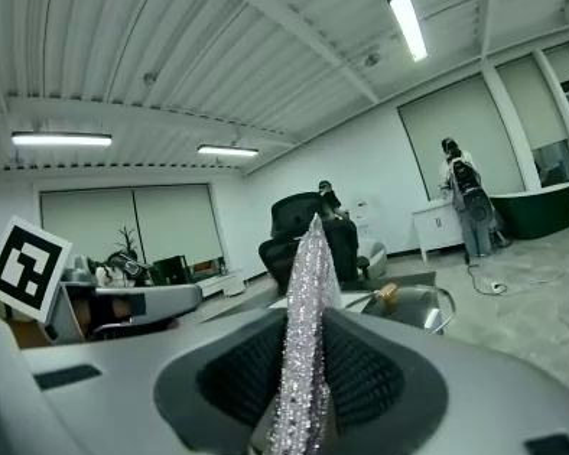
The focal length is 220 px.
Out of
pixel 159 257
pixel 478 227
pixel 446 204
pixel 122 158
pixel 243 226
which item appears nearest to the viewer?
pixel 478 227

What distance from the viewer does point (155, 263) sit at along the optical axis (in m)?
3.774

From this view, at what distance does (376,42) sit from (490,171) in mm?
2564

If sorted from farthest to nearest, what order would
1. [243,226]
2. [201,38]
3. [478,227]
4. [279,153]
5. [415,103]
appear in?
[243,226]
[279,153]
[415,103]
[478,227]
[201,38]

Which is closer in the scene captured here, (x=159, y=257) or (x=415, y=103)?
(x=415, y=103)

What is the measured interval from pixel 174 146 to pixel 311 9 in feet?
10.423

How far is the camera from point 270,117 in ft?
11.349

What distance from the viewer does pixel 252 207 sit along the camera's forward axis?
569.6cm

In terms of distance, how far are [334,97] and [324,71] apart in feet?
2.620

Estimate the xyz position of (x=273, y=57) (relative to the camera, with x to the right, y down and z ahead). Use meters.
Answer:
(-0.164, -1.909, 2.046)

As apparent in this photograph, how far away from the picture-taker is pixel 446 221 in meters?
2.541

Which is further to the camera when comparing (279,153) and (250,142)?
(279,153)

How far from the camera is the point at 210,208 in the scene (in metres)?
5.153

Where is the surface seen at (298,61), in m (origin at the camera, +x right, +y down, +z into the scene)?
(0.126, -1.982, 2.183)

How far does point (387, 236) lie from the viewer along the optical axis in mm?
3593

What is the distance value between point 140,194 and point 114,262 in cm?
255.6

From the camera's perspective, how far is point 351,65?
235.9 centimetres

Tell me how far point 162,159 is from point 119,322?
4710mm

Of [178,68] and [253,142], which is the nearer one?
[178,68]

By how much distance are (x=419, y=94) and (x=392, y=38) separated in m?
1.588

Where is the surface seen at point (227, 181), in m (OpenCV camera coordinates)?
(-1.434, -1.133, 5.322)

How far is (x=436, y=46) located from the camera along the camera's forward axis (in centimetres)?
201.4

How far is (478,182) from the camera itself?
1926 mm
